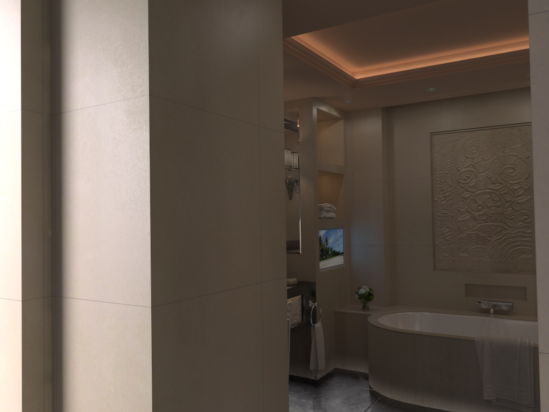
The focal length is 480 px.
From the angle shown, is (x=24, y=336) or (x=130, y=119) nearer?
(x=130, y=119)

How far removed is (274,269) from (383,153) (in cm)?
300

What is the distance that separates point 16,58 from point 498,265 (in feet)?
13.4

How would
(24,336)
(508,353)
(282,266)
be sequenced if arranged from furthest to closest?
(508,353) → (282,266) → (24,336)

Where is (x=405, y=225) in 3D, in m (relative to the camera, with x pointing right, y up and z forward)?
(1.29, -0.19, 4.70)

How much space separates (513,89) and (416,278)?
1.93m

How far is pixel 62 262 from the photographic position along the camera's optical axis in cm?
163

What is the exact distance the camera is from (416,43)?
3.39 m

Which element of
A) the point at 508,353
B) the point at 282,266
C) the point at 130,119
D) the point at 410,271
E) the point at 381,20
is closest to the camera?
the point at 130,119

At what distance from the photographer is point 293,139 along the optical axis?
14.2ft

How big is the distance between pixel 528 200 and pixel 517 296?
86 cm

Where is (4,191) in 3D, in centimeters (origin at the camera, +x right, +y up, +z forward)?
(-92, 5, 162)

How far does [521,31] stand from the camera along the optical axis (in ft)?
10.5

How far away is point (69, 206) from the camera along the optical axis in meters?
1.62

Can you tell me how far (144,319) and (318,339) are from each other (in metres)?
2.79

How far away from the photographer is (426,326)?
14.3 ft

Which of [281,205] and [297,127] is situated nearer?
[281,205]

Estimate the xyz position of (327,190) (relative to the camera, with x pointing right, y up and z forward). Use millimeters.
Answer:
(544, 163, 4901)

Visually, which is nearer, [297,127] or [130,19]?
[130,19]

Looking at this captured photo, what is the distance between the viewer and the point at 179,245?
152cm

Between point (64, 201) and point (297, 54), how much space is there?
2045 millimetres

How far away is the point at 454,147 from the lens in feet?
14.7

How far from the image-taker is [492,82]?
387 cm
